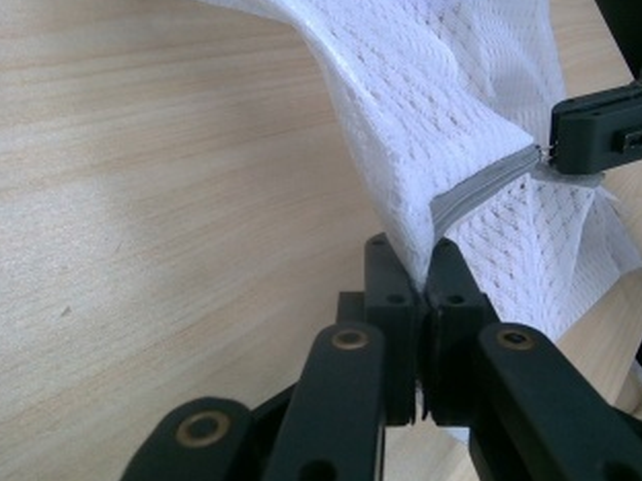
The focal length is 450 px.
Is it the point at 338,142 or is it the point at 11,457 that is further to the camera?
the point at 338,142

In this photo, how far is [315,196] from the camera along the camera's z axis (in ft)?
0.516

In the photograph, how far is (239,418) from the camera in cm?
5.9

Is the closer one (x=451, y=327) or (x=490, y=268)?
(x=451, y=327)

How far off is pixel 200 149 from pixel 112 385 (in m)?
0.069

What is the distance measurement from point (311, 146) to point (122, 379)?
96 mm

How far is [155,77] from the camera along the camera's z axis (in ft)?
0.447

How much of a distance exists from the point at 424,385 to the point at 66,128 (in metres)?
0.107

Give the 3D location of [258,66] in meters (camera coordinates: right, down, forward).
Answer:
(-0.022, -0.061, 0.159)

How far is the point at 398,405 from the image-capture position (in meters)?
0.079

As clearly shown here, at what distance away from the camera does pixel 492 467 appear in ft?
0.216

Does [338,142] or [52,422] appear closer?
[52,422]

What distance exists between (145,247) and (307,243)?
50 millimetres

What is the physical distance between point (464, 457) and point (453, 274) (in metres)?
0.107

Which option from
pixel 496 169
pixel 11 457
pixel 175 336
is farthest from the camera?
pixel 496 169

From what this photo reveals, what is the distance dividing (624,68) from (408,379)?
49.9 centimetres

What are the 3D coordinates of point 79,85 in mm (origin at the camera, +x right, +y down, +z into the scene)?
(-63, -41, 123)

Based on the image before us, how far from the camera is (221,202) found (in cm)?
13.7

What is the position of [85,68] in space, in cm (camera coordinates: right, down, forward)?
(-6.3, -4.6, 12.6)

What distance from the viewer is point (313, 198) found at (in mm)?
157

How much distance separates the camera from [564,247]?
19.7cm

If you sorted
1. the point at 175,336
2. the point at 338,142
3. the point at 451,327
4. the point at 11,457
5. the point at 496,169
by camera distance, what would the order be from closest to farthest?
the point at 451,327 < the point at 11,457 < the point at 175,336 < the point at 496,169 < the point at 338,142

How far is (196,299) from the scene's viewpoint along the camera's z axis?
125mm
